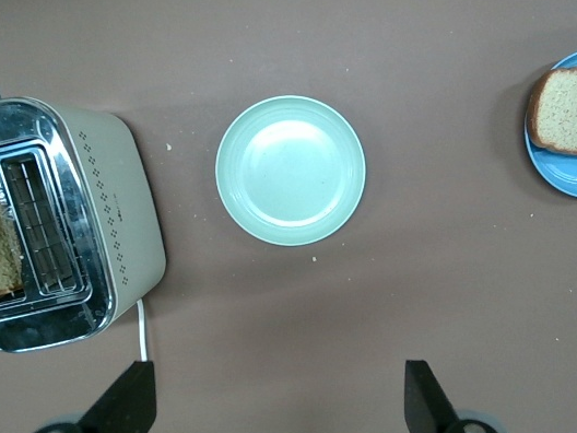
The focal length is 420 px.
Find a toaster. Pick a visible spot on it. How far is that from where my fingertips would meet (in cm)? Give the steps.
Where the fingertips would meet: at (281, 369), depth ≈ 16.4 cm
Toaster: at (60, 166), depth ≈ 40.5 cm
Ahead = object depth - fingertip depth = 40.5 - 16.4 = 24.1 cm
Right of the fingertips ≈ -22.8 cm
Down from the fingertips ≈ -10.3 cm
Total distance = sqrt(ahead^2 + right^2 + down^2) = sqrt(24.1^2 + (-22.8)^2 + (-10.3)^2) = 34.7 cm
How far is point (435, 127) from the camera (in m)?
0.579
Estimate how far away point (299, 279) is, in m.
0.609
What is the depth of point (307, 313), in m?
0.615
